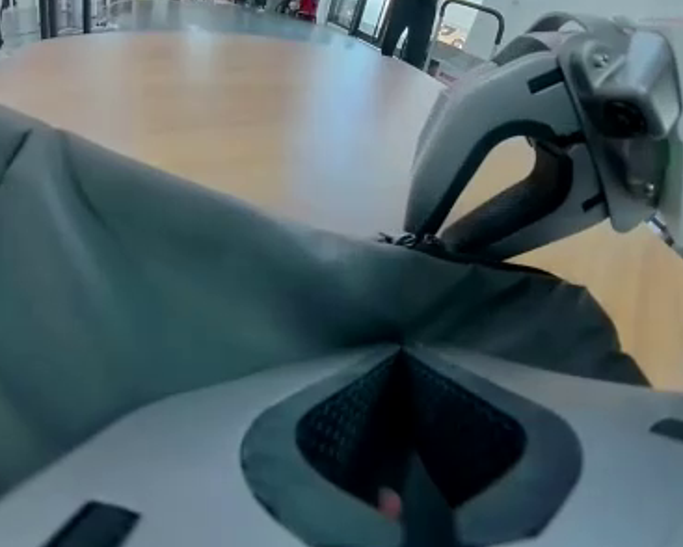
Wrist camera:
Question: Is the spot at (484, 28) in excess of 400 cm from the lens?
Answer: nope

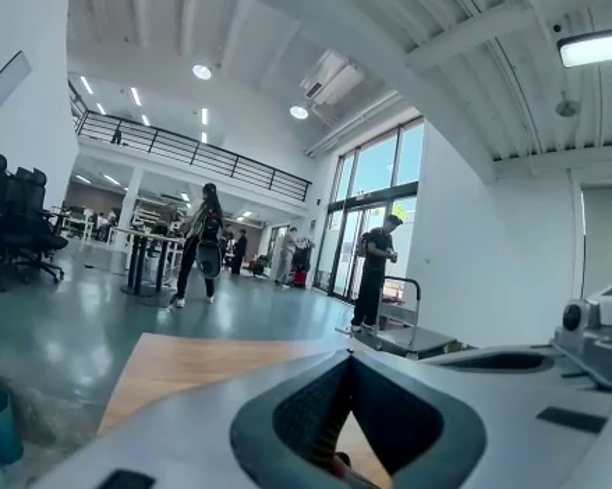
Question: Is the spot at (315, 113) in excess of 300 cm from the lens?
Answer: yep

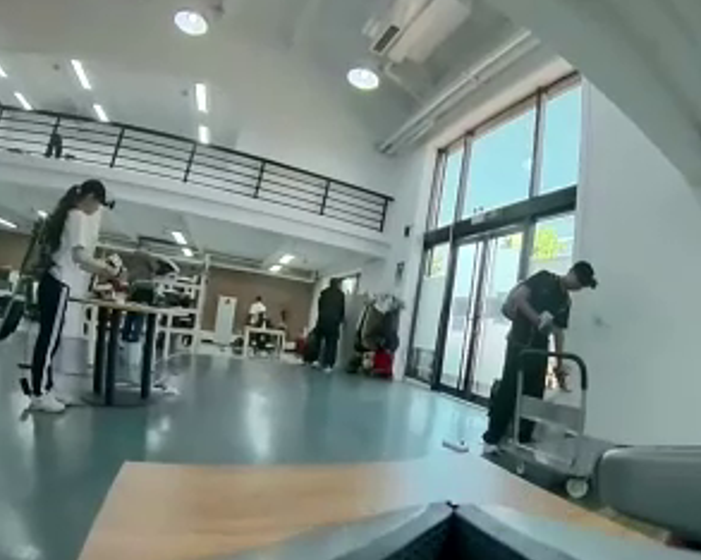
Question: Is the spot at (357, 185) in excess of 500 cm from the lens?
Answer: yep

